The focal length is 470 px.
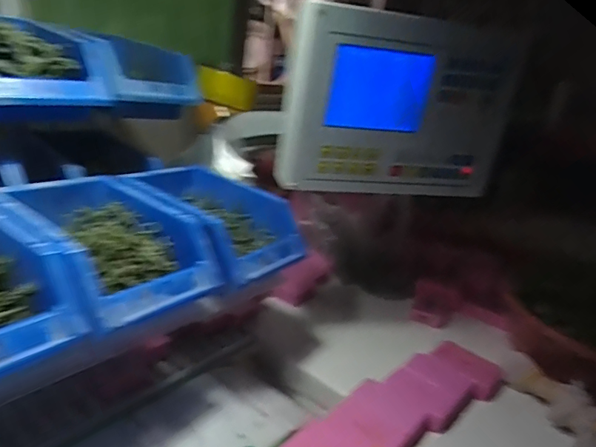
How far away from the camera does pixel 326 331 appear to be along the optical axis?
610mm

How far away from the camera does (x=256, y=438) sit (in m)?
0.426

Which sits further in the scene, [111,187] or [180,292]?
[111,187]

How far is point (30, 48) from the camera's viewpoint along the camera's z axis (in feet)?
1.517

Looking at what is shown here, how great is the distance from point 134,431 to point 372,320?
13.38 inches

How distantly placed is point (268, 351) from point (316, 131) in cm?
26.8

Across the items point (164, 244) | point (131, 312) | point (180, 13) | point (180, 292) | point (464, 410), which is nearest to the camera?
point (131, 312)

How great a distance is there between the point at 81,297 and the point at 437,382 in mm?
391

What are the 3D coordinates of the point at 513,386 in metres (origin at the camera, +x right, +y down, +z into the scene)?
(0.258, 0.196, 0.562)

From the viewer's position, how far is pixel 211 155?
2.367 ft

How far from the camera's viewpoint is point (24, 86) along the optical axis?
1.403 feet

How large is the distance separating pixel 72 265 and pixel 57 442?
7.00 inches

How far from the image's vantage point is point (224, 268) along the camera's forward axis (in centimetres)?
42.6

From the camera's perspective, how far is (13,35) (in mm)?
457

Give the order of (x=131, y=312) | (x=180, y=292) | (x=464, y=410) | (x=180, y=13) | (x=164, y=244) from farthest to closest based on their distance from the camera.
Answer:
(x=180, y=13) → (x=464, y=410) → (x=164, y=244) → (x=180, y=292) → (x=131, y=312)

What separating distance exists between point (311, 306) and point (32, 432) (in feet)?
1.204

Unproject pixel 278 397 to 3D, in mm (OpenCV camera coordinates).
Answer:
(-21, 187, 498)

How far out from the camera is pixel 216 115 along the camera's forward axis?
0.722 meters

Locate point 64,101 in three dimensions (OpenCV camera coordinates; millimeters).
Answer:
(-231, -121, 459)

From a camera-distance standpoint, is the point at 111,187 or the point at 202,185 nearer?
the point at 111,187

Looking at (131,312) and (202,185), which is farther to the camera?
(202,185)

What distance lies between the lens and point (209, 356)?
0.541 metres

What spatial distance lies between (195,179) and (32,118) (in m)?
0.236
